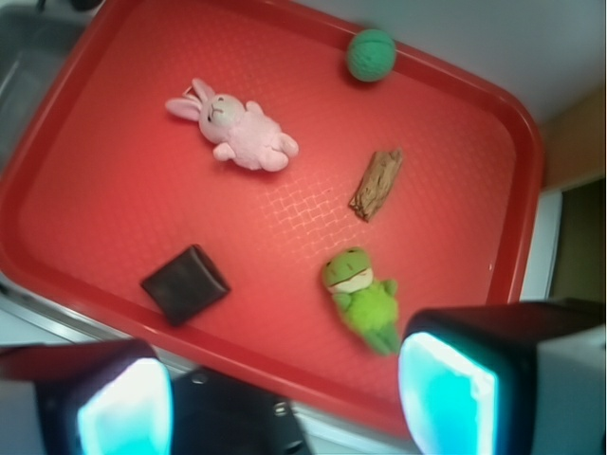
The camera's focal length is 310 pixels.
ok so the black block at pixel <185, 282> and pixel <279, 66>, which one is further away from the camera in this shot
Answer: Pixel <279, 66> lies farther out.
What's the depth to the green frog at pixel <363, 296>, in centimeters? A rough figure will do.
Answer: 24 centimeters, roughly.
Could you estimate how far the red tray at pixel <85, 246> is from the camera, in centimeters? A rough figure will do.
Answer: Roughly 25 centimeters.
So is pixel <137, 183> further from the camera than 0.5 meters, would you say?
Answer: Nope.
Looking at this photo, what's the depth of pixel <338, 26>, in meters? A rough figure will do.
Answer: 0.28 meters, roughly.
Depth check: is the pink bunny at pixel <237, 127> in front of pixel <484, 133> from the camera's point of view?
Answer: Yep.
